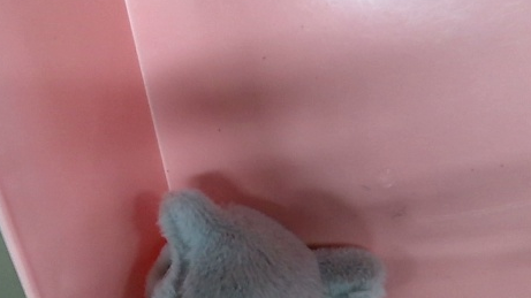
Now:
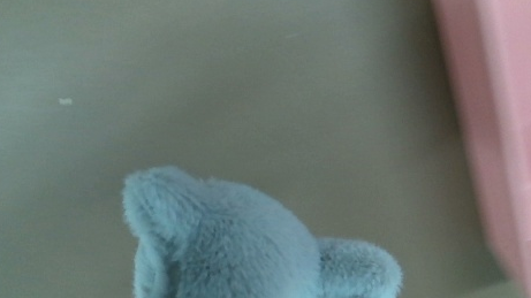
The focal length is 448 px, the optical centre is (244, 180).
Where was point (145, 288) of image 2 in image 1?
moved
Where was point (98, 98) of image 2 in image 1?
out of view
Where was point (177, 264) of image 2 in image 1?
moved
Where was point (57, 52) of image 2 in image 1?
out of view
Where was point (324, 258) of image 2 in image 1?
moved
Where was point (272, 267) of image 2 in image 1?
moved
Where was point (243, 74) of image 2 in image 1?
out of view
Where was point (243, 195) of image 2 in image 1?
moved
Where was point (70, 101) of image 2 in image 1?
out of view
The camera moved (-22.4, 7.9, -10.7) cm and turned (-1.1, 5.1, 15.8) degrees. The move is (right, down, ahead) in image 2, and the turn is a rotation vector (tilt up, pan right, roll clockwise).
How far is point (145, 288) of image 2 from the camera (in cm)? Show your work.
Match in image 1: it moved, so can't triangulate
Depth by eye ≈ 15.0 cm
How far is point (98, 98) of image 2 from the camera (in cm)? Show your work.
Match in image 1: out of view, so can't triangulate
Depth by eye ≈ 35.4 cm
